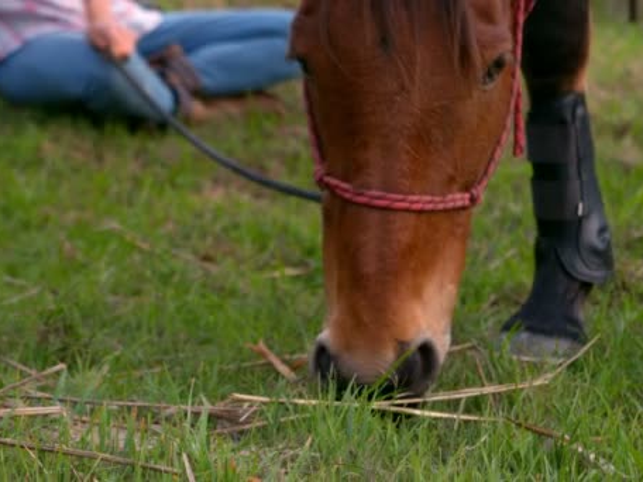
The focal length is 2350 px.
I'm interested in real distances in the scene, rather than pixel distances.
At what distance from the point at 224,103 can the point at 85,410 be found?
7.11 metres

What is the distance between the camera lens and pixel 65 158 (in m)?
10.6

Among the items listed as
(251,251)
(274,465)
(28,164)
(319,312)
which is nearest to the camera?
(274,465)

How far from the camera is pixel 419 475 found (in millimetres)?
4070

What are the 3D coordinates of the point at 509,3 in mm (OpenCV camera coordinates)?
(378, -477, 4706)

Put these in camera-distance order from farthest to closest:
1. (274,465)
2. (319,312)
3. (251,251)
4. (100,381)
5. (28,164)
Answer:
(28,164) > (251,251) > (319,312) > (100,381) > (274,465)

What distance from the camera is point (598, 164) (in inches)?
393

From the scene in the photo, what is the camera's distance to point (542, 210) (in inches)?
251

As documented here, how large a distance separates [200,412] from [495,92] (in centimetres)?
95

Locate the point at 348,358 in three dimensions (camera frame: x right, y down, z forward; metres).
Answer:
(0.05, 0.22, 4.45)

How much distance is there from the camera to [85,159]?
1061 cm

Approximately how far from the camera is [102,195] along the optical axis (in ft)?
32.2

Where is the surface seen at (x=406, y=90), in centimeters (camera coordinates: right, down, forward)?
(16, -28, 437)

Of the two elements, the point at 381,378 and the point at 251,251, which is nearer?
the point at 381,378

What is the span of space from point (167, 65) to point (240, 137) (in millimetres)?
665

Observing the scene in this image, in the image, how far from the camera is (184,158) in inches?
418

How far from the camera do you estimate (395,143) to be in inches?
174

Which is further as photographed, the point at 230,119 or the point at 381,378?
the point at 230,119

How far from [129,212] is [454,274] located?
459 cm

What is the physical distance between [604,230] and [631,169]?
3491mm

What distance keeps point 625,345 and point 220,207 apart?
3726 mm

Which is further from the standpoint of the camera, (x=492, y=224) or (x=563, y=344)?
(x=492, y=224)

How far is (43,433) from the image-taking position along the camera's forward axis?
463cm
